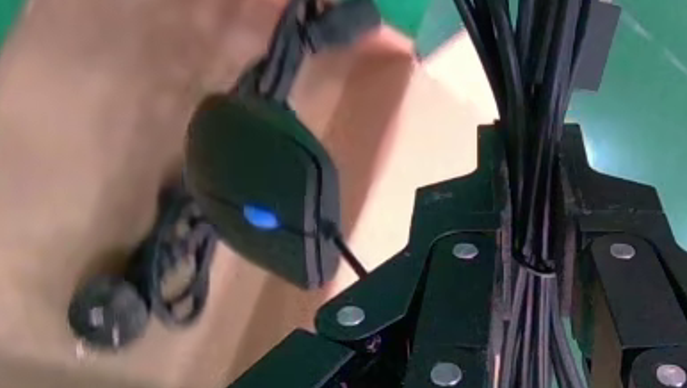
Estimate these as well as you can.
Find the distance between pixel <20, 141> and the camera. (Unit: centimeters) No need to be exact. ~38 cm
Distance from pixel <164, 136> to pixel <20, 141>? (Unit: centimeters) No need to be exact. ~6 cm
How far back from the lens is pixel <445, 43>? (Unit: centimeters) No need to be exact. ~49 cm
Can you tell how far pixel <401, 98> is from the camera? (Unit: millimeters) ~430 mm
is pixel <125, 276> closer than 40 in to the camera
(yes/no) yes
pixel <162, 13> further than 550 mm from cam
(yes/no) no
